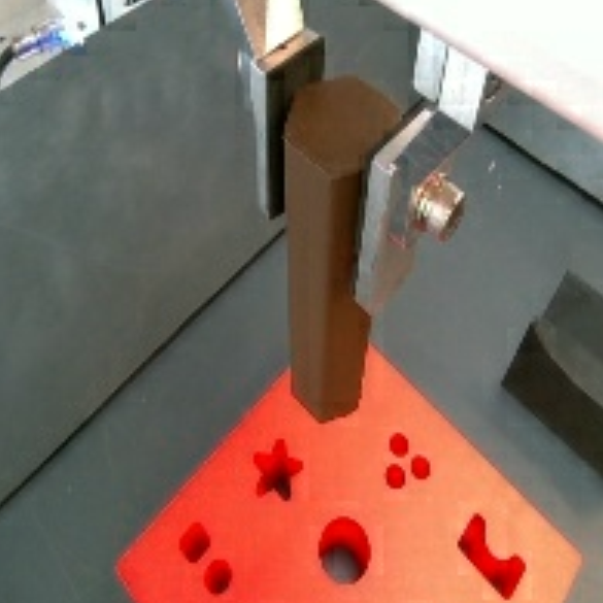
### Estimate the camera's range to the spot at pixel (205, 119).
[A] 478mm
[B] 776mm
A

### what's the real distance the spot at pixel (205, 119) to the spot at pixel (335, 292)
[A] 369mm
[B] 789mm
[C] 3608mm
[D] 1687mm
A

### Determine whether the spot at pixel (255, 527) or the spot at pixel (165, 264) is closer to the camera.
[A] the spot at pixel (255, 527)
[B] the spot at pixel (165, 264)
A

